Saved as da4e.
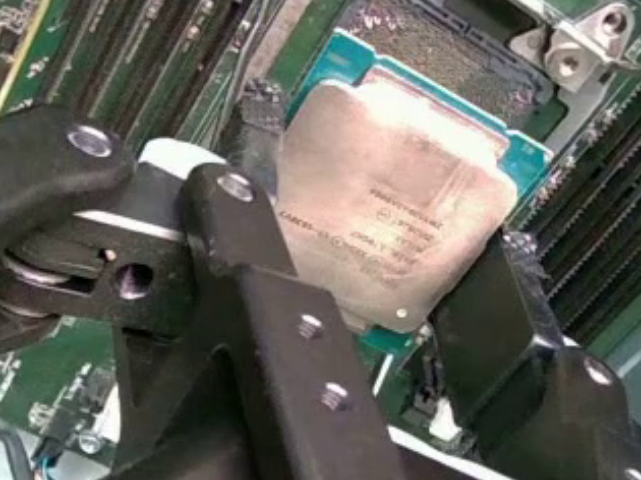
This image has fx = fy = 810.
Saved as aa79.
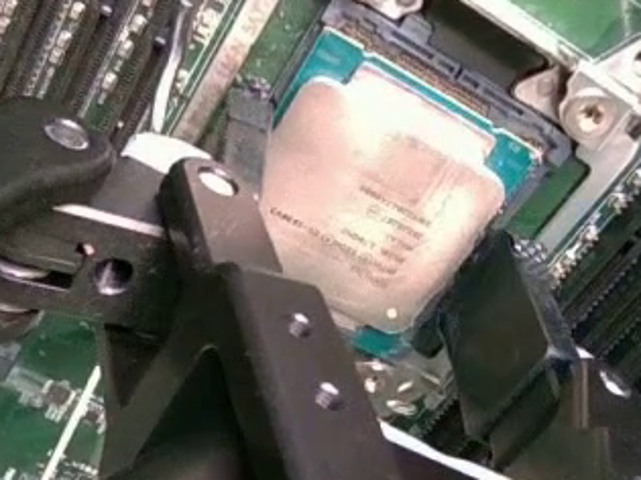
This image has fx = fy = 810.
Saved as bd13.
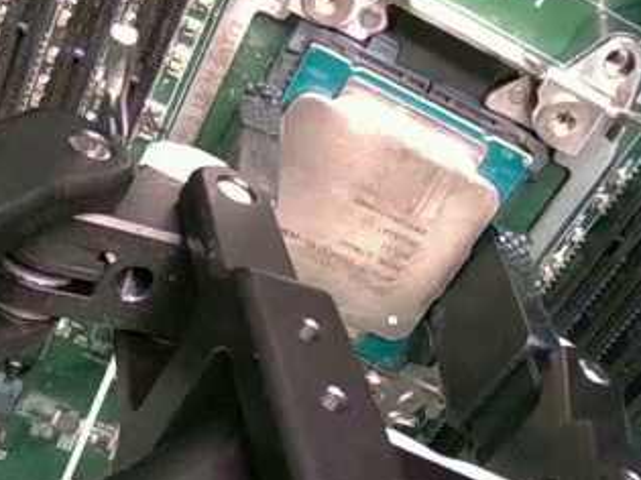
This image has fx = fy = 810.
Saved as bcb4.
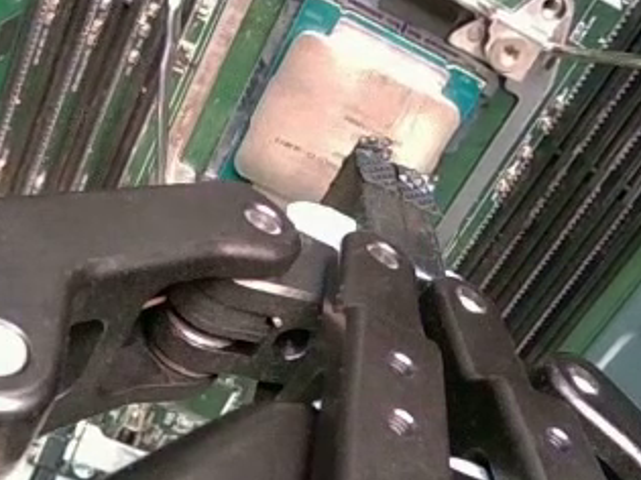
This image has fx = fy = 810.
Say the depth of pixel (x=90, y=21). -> roughly 0.181 meters
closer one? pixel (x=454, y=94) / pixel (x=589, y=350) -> pixel (x=454, y=94)
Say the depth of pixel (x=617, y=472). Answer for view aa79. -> roughly 0.095 meters
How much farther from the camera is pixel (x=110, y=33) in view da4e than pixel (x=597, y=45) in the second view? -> 0.042 meters
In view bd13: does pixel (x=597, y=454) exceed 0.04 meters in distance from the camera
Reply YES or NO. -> YES
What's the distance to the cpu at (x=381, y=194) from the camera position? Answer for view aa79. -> roughly 0.142 meters
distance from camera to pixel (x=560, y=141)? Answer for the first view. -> roughly 0.197 meters
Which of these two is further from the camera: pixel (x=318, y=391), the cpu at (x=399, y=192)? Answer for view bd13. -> the cpu at (x=399, y=192)
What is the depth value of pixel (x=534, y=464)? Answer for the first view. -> roughly 0.105 meters
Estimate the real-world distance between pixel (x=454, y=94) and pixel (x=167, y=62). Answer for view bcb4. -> roughly 0.066 meters
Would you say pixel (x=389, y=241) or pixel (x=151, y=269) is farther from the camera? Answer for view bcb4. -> pixel (x=389, y=241)
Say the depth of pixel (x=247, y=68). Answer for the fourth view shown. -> roughly 0.188 meters
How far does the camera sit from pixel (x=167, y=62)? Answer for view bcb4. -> roughly 0.187 meters
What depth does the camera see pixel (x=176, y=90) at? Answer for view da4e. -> roughly 0.191 meters
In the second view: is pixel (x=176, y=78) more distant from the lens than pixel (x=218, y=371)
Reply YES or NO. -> YES
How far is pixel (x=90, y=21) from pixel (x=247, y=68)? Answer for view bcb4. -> roughly 0.036 meters
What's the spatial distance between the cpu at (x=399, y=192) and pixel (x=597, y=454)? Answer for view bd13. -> roughly 0.064 meters
